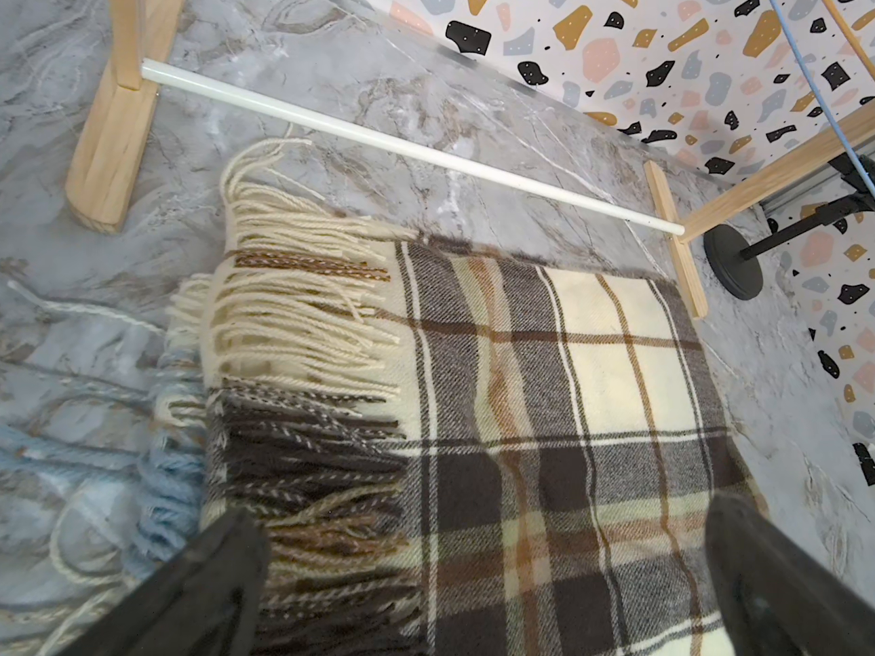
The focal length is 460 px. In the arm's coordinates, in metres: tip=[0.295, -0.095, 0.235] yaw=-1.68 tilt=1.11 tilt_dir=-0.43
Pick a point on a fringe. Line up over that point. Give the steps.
Fringe: at (298, 461)
Spot straight below the gripper: (300, 550)
Gap right in the image ≈ -0.008 m
Gap up in the image ≈ 0.037 m
Image right, in the arm's axes = (cos(yaw), sin(yaw)) = (cos(-1.68), sin(-1.68)) = (-0.109, -0.994)
Image up, in the arm's axes = (-sin(yaw), cos(yaw)) = (0.994, -0.109)
Move = gap right · image right + gap up · image up = -0.008 · (-0.109, -0.994) + 0.037 · (0.994, -0.109) = (0.038, 0.004) m
Target = tip + move = (0.295, -0.095) + (0.038, 0.004) = (0.333, -0.091) m
Distance to move = √(0.038² + 0.004²) = 0.038 m
Lined up to begin with (within 0.02 m)? 0.038 ≥ 0.02, so no
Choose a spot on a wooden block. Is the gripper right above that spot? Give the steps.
Wooden block: at (112, 142)
Spot straight below the gripper: (300, 550)
Gap right in the image ≈ -0.146 m
Gap up in the image ≈ 0.203 m
Image right, in the arm's axes = (cos(yaw), sin(yaw)) = (cos(-1.68), sin(-1.68)) = (-0.109, -0.994)
Image up, in the arm's axes = (-sin(yaw), cos(yaw)) = (0.994, -0.109)
Move = gap right · image right + gap up · image up = -0.146 · (-0.109, -0.994) + 0.203 · (0.994, -0.109) = (0.218, 0.123) m
Target = tip + move = (0.295, -0.095) + (0.218, 0.123) = (0.513, 0.028) m
Distance to move = √(0.218² + 0.123²) = 0.250 m
Lined up (within 0.02 m)? 0.250 ≥ 0.02, so no
